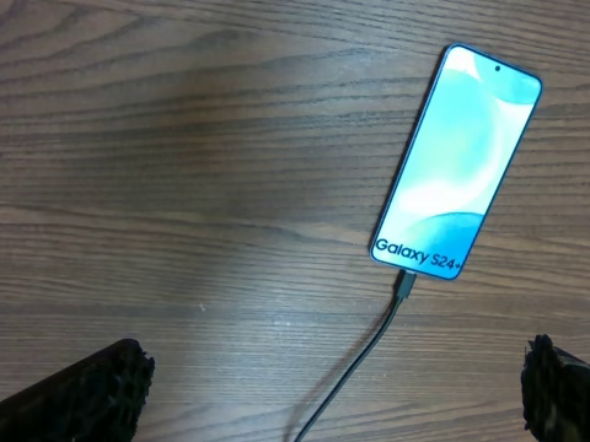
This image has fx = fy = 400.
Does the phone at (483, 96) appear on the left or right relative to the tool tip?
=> right
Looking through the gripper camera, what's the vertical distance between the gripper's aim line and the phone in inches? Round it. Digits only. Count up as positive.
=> +1
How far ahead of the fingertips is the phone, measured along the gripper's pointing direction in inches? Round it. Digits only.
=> 8
